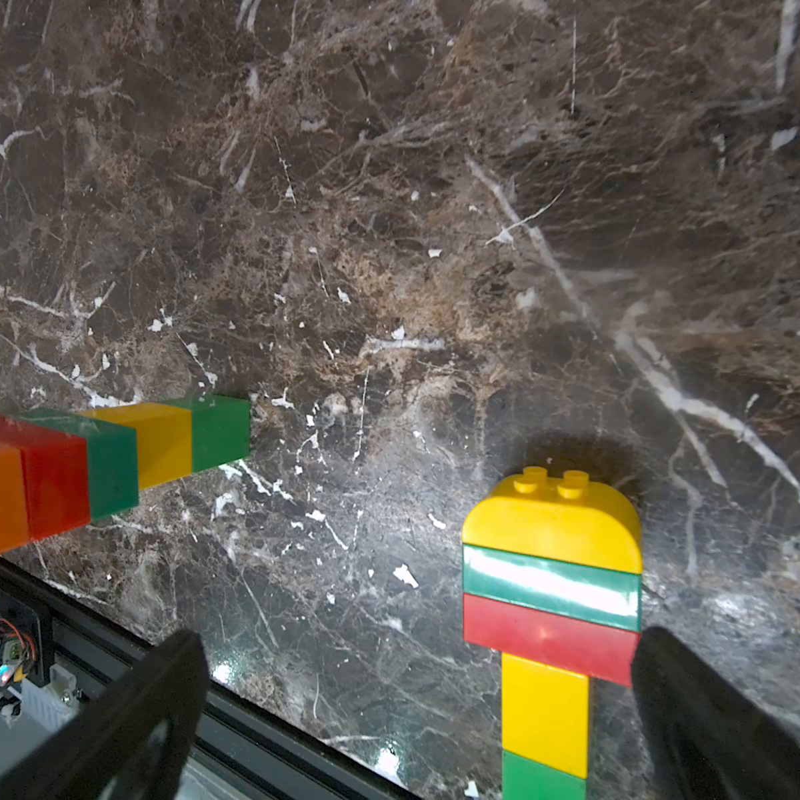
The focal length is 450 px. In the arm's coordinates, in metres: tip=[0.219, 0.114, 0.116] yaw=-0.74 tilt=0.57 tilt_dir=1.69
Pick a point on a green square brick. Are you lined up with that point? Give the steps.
Green square brick: pixel (112, 440)
Going straight down, the gripper lands at: (515, 525)
Error right in the picture ≈ -0.152 m
Error up in the picture ≈ 0.024 m
Picture right, in the arm's axes = (cos(yaw), sin(yaw)) = (cos(-0.74), sin(-0.74)) = (0.738, -0.674)
Picture up, in the arm's axes = (-sin(yaw), cos(yaw)) = (0.674, 0.738)
Move = error right · picture right + error up · picture up = -0.152 · (0.738, -0.674) + 0.024 · (0.674, 0.738) = (-0.096, 0.120) m
Target = tip + move = (0.219, 0.114) + (-0.096, 0.120) = (0.123, 0.234) m
Length of the move = √((-0.096)² + 0.120²) = 0.154 m
Lined up (within 0.02 m)? 0.154 ≥ 0.02, so no
